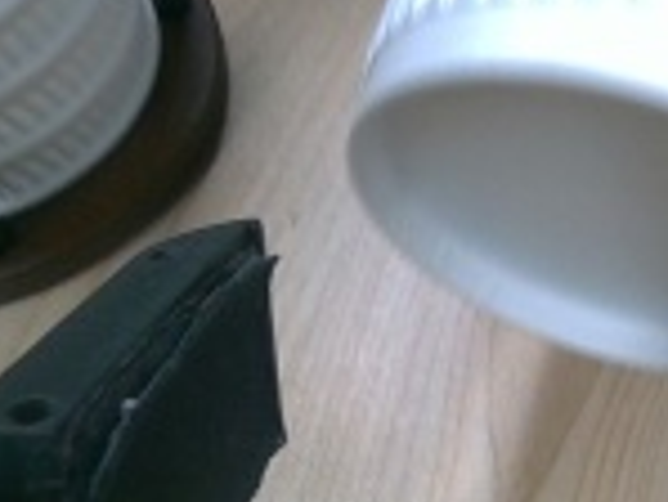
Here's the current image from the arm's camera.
How far into the scene is the point at 154,177, counting from the camera?
a) 75 mm
b) 126 mm
c) 212 mm
d) 44 mm
-> c
I want to know how far the point at 203,450 is from the camera.
a) 176 mm
b) 84 mm
c) 365 mm
-> b
is the point at 307,221 closer than 90 mm to the camera
a) No
b) Yes
-> a
For this image, determine the depth of the point at 105,338.
a) 79 mm
b) 145 mm
-> a
what depth is the point at 410,271 at
a) 293 mm
b) 418 mm
c) 205 mm
d) 598 mm
-> c
Estimate depth: the point at 235,414.
a) 90 mm
b) 58 mm
-> a
please estimate depth for the point at 235,356
a) 25 mm
b) 168 mm
c) 47 mm
d) 89 mm
-> d
